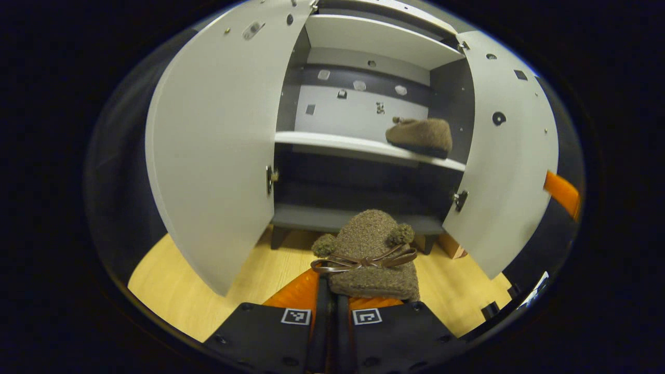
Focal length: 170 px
1. Of the brown fuzzy slipper near (370, 246) and the dark bottom shelf near (311, 218), which sits deeper in the scene?
The dark bottom shelf.
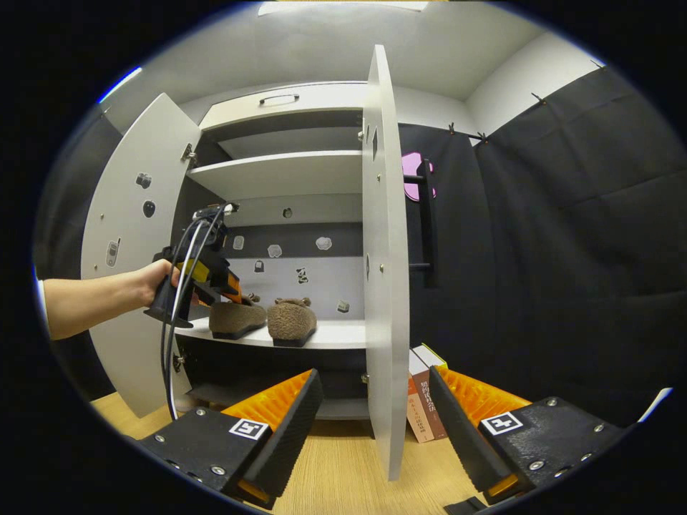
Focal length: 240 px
2. Of the spot at (518, 284) and the spot at (559, 189), which sits deeper in the scene?
The spot at (518, 284).
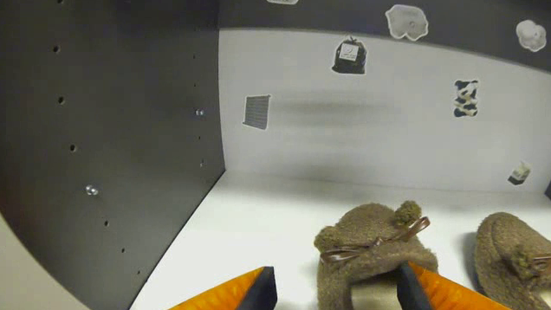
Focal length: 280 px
3. Of the spot at (403, 75) and the spot at (314, 209), which sits deeper in the scene?
The spot at (314, 209).
